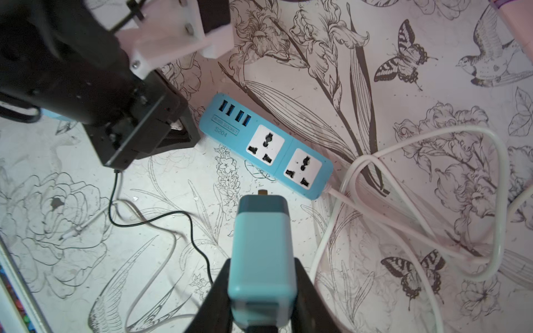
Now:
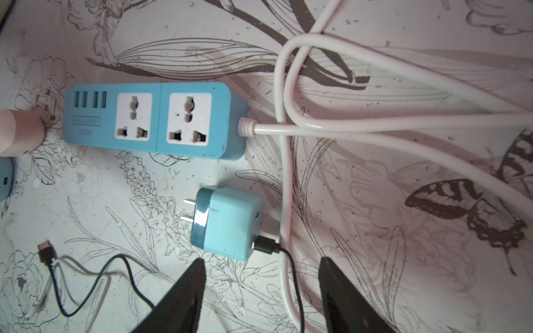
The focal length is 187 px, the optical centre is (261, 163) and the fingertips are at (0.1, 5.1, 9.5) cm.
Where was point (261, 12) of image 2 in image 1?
[352, 123]
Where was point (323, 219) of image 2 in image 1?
[340, 253]
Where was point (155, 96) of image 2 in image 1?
[286, 142]
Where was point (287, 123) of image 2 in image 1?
[345, 195]
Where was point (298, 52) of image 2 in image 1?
[365, 161]
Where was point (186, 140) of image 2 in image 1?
[296, 180]
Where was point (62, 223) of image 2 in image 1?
[135, 173]
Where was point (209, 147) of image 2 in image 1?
[309, 191]
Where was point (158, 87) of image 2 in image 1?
[290, 139]
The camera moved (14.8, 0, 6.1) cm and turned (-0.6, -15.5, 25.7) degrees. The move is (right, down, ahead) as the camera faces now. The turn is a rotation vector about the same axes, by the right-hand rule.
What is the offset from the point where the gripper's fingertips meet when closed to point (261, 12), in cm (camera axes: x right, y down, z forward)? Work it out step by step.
Same point in image 1: (352, 123)
Lens distortion: small
With the camera's turn undone = (352, 123) rotated by (0.6, 15.5, -25.7) degrees = (390, 59)
Disparity in x = 390 - 261 = 129 px
Pixels from centre = 390 - 261 = 129 px
Depth = (focal length * move right - pixels from centre * move ahead) / disparity = (187 * 14.8 - 129 * 6.1) / 129 = (2767.6 - 786.9) / 129 = 1980.7 / 129 = 15.4 cm
Right of the camera ~ -0.1 cm
Down from the camera ~ -11.6 cm
From the fingertips = (right, down, depth) - fingertips = (-0.1, -11.6, 15.4) - (0.1, 5.1, 9.5) = (-0.2, -16.7, 5.9) cm
Between the fingers? no
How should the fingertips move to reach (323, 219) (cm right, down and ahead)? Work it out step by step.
Same point in image 1: (340, 253)
Lens distortion: small
With the camera's turn undone = (340, 253) rotated by (0.6, 15.5, -25.7) degrees = (448, 205)
Disparity in x = 448 - 323 = 125 px
Pixels from centre = 448 - 261 = 187 px
Depth = (focal length * move right - pixels from centre * move ahead) / disparity = (187 * 14.8 - 187 * 6.1) / 125 = (2767.6 - 1140.7) / 125 = 1626.9 / 125 = 13.0 cm
Right of the camera ~ 4.3 cm
Down from the camera ~ 3.6 cm
From the fingertips = (right, down, depth) - fingertips = (4.3, 3.6, 13.0) - (0.1, 5.1, 9.5) = (4.2, -1.5, 3.5) cm
Between the fingers? no
